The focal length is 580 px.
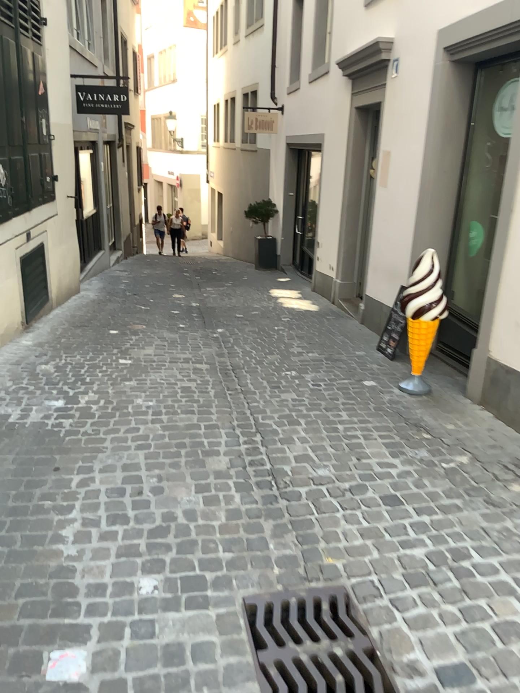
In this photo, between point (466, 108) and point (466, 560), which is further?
point (466, 108)

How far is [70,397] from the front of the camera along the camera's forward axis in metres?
3.61

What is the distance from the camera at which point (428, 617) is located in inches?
73.8

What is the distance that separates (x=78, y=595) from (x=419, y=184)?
12.3 ft

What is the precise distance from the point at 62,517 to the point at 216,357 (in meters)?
2.43

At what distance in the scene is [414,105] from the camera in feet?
15.3

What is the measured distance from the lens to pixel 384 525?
2.34 metres

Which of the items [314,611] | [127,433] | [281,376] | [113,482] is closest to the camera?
[314,611]

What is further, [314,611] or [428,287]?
[428,287]

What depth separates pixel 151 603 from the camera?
191 centimetres

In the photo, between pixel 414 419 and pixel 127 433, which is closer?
pixel 127 433

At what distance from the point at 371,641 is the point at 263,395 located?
6.87 ft

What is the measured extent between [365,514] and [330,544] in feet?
0.83

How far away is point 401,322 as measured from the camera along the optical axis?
4.80 m

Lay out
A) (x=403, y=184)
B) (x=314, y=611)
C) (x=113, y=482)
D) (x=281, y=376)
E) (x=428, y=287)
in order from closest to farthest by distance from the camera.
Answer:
(x=314, y=611), (x=113, y=482), (x=428, y=287), (x=281, y=376), (x=403, y=184)

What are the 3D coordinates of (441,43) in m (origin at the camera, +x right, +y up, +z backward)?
(1.27, 2.12, -4.07)

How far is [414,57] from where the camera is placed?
465cm

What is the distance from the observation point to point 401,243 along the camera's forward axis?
16.2 feet

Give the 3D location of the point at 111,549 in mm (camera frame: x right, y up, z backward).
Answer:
(-562, -769, -2164)

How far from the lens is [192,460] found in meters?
2.84

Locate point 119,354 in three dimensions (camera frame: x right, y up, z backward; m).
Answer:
(-1.14, -0.08, -4.64)

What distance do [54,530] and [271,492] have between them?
35.9 inches

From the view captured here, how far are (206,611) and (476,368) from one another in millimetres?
2462
